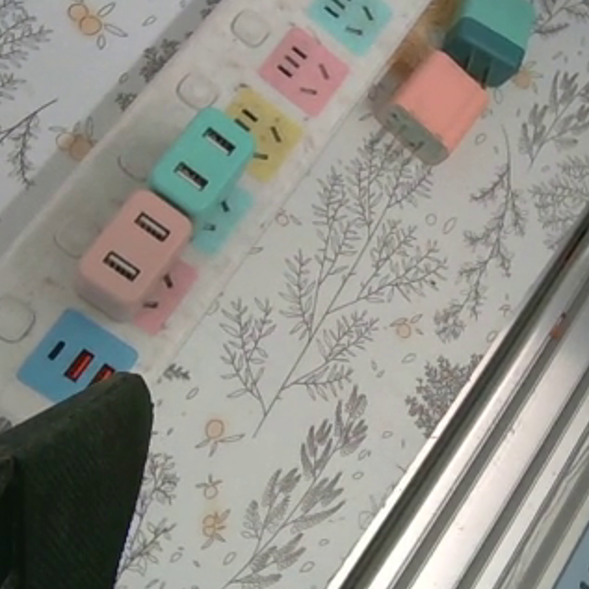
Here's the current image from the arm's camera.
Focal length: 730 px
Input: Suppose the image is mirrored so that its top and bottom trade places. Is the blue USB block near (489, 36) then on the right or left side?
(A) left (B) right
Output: B
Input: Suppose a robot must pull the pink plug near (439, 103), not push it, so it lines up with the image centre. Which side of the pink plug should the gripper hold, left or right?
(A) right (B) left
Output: B
